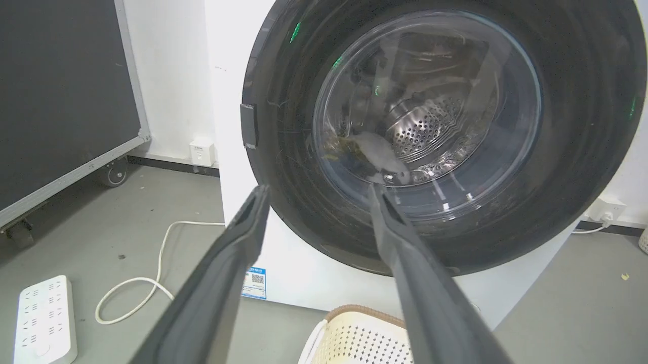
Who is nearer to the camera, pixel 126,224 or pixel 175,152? pixel 126,224
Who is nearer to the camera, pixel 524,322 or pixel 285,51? pixel 285,51
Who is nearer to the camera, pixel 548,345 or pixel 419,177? pixel 419,177
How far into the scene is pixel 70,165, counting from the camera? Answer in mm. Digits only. 742
